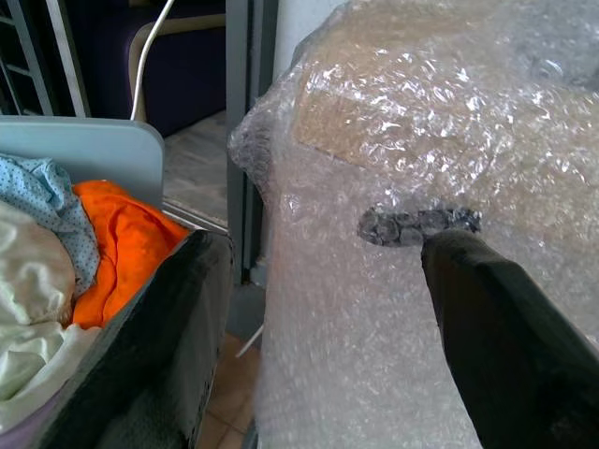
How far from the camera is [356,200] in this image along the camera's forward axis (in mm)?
204

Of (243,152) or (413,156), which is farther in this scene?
(243,152)

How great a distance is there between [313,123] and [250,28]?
2.020ft

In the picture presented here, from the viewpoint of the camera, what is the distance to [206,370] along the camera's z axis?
7.8 centimetres

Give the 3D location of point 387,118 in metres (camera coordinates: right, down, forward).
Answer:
(0.040, -0.046, 0.173)

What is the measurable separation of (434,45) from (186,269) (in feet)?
0.457

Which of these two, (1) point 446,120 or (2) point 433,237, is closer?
(2) point 433,237

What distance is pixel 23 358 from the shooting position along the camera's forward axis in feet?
0.870

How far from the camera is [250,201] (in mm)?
920

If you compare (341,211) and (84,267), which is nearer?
(341,211)

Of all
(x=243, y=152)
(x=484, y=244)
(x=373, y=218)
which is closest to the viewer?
(x=484, y=244)

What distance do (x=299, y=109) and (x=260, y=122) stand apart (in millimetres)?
36

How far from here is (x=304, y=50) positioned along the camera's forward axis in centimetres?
18.6

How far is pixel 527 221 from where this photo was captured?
15.7 cm

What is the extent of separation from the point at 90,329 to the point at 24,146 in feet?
0.867

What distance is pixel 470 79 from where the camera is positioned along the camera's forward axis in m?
0.150

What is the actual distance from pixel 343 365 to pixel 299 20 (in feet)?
2.141

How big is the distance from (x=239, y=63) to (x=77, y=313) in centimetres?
56.4

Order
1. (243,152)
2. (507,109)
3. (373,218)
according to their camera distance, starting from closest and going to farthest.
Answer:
(507,109) → (373,218) → (243,152)

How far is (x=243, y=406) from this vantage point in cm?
86.0

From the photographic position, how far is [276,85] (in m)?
0.208

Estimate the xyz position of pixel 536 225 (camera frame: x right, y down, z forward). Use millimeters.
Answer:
(97, 3, 155)

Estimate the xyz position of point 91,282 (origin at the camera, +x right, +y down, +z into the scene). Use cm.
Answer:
(-21.5, 6.5, 38.9)
